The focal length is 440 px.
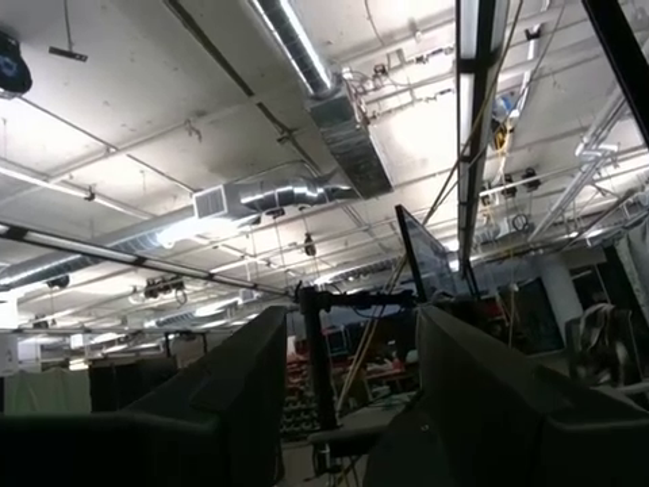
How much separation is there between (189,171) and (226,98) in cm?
91.5

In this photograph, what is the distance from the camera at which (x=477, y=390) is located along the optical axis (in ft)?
0.245

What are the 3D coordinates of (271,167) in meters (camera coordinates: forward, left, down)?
(3.850, 0.471, -0.671)

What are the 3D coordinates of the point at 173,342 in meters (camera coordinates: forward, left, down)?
(5.181, 1.809, 1.192)

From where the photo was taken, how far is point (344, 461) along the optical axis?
1150 mm

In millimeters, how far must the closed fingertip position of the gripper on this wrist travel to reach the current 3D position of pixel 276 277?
5514

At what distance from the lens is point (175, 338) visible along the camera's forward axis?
17.071ft

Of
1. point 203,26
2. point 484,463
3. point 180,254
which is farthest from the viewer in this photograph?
point 180,254

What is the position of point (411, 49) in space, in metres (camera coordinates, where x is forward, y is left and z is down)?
(2.844, -0.562, -1.253)

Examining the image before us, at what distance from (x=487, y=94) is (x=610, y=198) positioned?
375.4cm

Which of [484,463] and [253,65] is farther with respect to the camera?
[253,65]

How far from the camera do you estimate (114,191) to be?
144.69 inches

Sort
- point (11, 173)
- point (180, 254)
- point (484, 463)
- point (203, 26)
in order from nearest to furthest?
1. point (484, 463)
2. point (203, 26)
3. point (11, 173)
4. point (180, 254)

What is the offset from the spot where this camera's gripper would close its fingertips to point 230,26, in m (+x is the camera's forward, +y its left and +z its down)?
(2.338, 0.536, -1.241)

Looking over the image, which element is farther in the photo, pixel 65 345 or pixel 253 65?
pixel 65 345

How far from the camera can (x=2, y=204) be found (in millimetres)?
3470

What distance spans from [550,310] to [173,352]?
13.987ft

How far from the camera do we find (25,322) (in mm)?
5011

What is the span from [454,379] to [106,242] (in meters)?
4.400

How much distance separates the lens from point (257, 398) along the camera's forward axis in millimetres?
71

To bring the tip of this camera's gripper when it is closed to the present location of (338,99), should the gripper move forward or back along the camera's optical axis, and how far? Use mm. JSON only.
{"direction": "forward", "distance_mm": 2562}

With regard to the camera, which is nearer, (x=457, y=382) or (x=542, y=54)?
(x=457, y=382)

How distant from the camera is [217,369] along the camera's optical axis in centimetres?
7.0

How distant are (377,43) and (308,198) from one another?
1.393m

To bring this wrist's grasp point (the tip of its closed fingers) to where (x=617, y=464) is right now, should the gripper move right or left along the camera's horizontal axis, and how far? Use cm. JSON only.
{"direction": "right", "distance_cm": 2.3}

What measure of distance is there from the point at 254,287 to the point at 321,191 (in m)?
2.106

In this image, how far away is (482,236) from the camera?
5202 millimetres
